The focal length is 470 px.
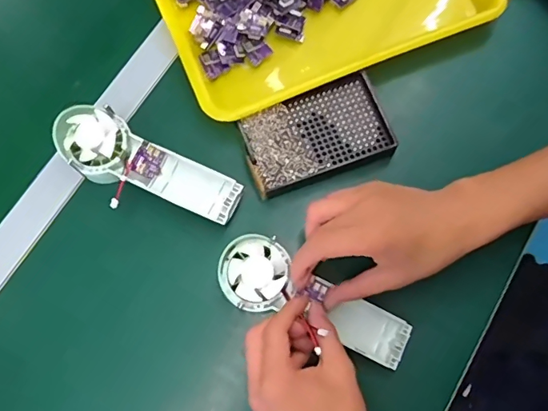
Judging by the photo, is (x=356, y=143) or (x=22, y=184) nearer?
(x=356, y=143)

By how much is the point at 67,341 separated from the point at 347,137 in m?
0.346

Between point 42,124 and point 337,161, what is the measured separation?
766 millimetres

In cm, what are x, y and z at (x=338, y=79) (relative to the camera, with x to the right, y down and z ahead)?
(6.4, -12.6, 46.5)

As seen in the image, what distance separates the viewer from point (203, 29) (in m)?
0.488

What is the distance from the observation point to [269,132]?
0.455 meters

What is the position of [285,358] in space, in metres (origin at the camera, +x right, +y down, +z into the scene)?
(0.008, 0.114, 0.346)

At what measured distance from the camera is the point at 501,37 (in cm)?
49.5

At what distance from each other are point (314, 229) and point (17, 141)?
0.813 m

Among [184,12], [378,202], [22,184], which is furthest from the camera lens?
[22,184]

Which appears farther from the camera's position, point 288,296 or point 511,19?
point 511,19

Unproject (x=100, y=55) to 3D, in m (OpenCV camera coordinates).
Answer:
(-0.366, -0.316, 0.984)

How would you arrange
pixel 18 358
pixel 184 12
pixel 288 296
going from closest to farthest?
pixel 288 296, pixel 18 358, pixel 184 12

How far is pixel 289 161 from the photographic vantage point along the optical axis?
446mm

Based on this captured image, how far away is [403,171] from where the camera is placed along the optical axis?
0.474 meters

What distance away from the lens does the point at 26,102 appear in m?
0.945

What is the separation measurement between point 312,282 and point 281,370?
0.291 ft

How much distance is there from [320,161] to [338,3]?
18.1 centimetres

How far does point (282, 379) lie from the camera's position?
337 mm

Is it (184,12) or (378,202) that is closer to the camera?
(378,202)

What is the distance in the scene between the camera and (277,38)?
1.606 feet

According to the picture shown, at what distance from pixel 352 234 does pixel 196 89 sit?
220 millimetres

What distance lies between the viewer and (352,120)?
1.511ft
